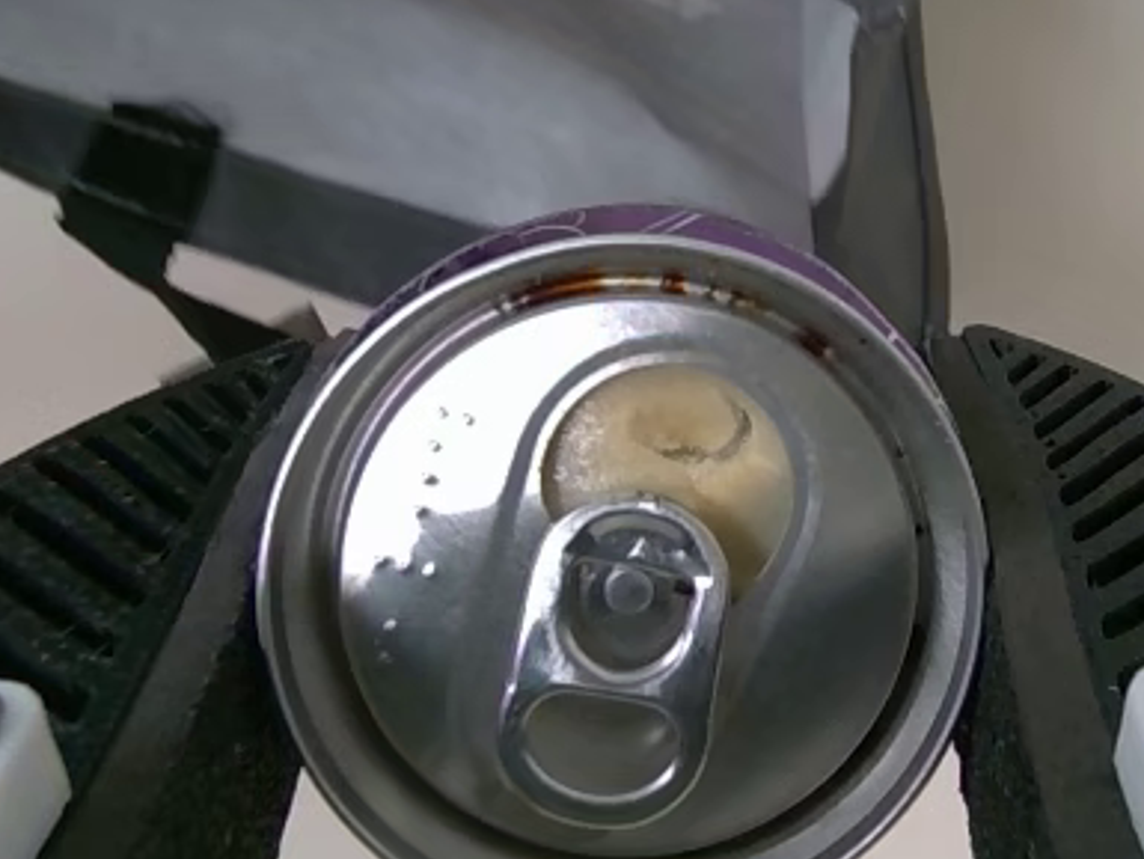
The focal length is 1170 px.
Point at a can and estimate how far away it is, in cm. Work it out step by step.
Pixel: (622, 572)
Opposite edges: (277, 691), (965, 461)
Apparent size = √((965 - 277)² + (691 - 461)²) = 725 px
Real size ≈ 5.5 cm
Distance = focal length × real size / apparent size = 1170 × 5.5 / 725 = 8.9 cm
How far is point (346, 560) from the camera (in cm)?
9.0
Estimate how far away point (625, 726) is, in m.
0.09
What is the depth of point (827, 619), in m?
0.09
